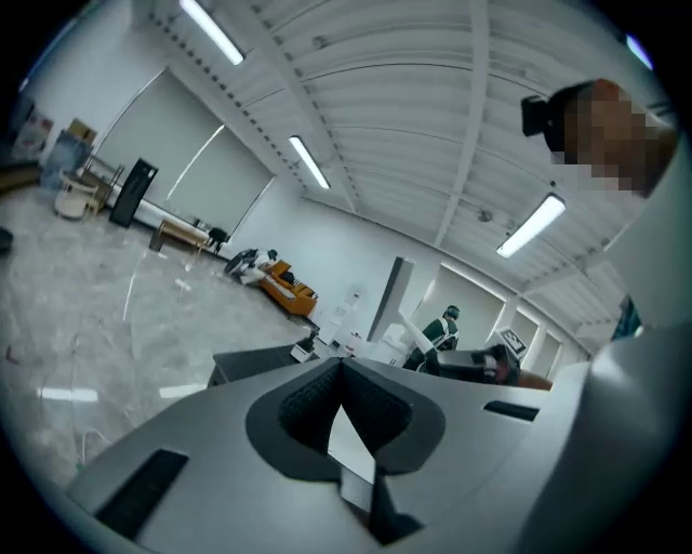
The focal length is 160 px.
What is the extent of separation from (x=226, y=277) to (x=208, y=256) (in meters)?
0.914

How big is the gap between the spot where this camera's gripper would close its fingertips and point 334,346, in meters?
3.383

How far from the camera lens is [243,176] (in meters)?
3.237

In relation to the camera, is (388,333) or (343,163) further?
(388,333)

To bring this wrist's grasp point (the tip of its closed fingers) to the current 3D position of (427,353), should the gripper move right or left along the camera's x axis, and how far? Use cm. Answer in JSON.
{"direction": "right", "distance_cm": 12.8}

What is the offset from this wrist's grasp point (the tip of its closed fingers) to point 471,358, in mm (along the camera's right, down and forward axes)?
(182, 68, 78)

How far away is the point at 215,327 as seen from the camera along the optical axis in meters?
1.493

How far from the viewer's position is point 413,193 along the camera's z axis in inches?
92.44

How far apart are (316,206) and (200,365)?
14.789ft

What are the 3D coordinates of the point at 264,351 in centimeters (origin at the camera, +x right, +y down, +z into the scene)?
(-30.6, 29.2, 56.8)

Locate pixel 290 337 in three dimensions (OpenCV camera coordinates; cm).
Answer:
(-84.9, 98.1, 248.0)

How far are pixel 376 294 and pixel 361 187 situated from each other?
87.67 inches

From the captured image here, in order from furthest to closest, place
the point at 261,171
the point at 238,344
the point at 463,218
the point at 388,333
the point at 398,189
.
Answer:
the point at 261,171 → the point at 388,333 → the point at 398,189 → the point at 463,218 → the point at 238,344

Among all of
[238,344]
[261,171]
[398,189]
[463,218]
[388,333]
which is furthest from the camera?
[261,171]

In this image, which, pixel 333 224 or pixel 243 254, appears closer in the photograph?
pixel 243 254

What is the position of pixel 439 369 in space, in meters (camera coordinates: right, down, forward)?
(0.139, 0.134, 0.196)

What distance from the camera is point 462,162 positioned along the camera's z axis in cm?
119.9

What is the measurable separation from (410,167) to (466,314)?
2858 millimetres

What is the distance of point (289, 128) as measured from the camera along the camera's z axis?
2283 mm

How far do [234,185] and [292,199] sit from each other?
1.750m

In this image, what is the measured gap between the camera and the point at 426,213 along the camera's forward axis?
8.582 ft

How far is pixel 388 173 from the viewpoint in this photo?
2.248m

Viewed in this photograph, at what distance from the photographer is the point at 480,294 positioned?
2733mm

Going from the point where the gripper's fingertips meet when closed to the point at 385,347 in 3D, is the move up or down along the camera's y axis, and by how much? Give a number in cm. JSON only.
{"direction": "down", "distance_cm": 112.3}

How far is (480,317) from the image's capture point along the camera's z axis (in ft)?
8.654

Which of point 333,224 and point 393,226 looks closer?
point 393,226

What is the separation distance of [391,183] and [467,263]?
2079 millimetres
